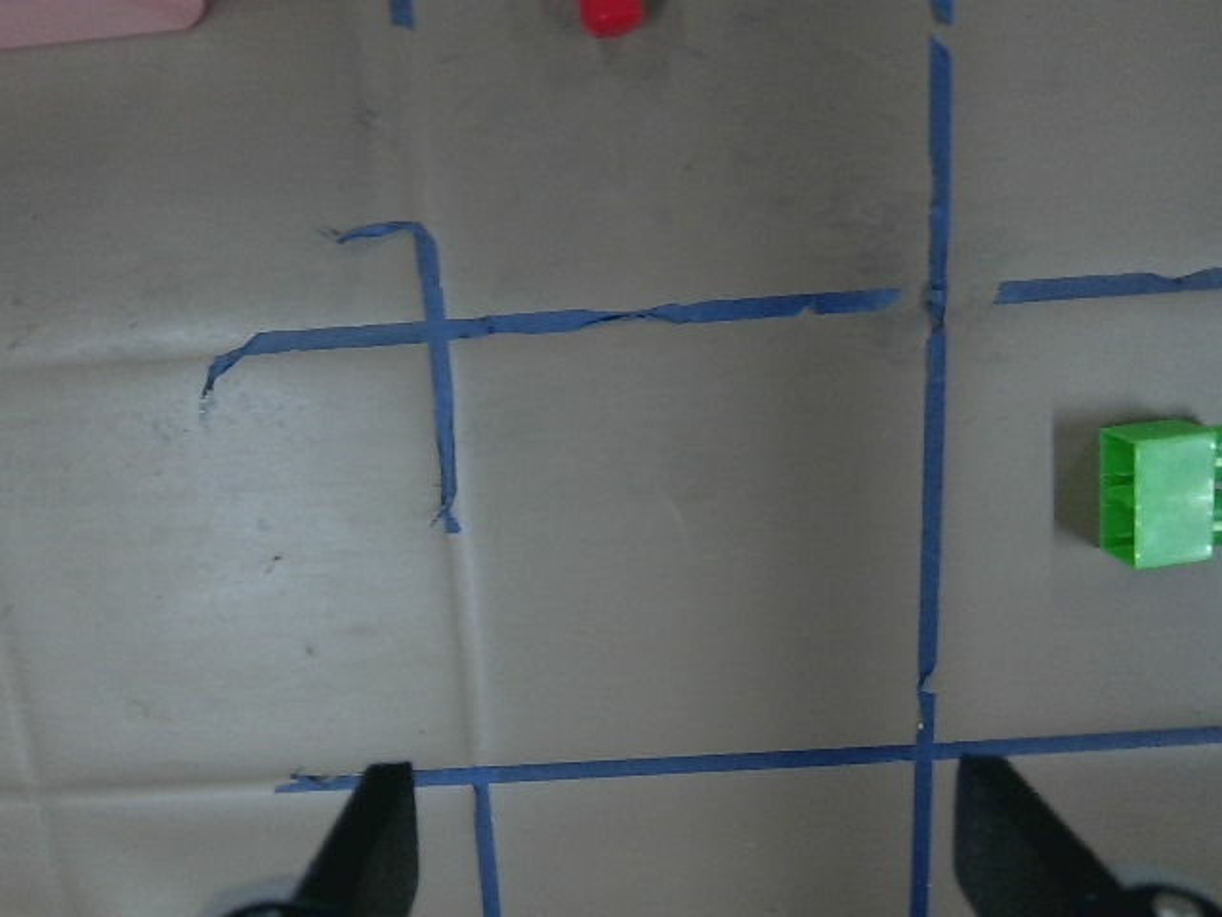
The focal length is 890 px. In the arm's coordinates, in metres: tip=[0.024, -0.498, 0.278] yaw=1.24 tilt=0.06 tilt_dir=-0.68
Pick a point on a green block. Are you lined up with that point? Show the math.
Green block: pixel (1156, 467)
Going straight down, the gripper lands at: (651, 478)
Error right in the image ≈ 0.231 m
Error up in the image ≈ 0.007 m
Image right, in the arm's axes = (cos(yaw), sin(yaw)) = (cos(1.24), sin(1.24)) = (0.325, 0.946)
Image up, in the arm's axes = (-sin(yaw), cos(yaw)) = (-0.946, 0.325)
Move = error right · image right + error up · image up = 0.231 · (0.325, 0.946) + 0.007 · (-0.946, 0.325) = (0.068, 0.221) m
New position = tip + move = (0.024, -0.498) + (0.068, 0.221) = (0.092, -0.277) m
Length of the move = √(0.068² + 0.221²) = 0.231 m
Lined up (within 0.02 m)? 0.231 ≥ 0.02, so no
